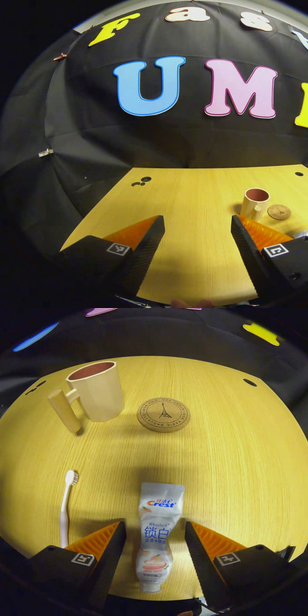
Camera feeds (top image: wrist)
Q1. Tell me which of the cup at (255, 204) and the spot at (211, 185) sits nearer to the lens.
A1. The cup at (255, 204).

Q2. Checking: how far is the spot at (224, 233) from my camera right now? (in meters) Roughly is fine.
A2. 0.28 meters.

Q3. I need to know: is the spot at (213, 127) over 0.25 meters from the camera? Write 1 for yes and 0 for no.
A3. 1

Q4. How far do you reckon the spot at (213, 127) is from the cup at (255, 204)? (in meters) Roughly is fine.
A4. 0.42 meters.

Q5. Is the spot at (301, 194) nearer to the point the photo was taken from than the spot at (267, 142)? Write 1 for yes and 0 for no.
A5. 1

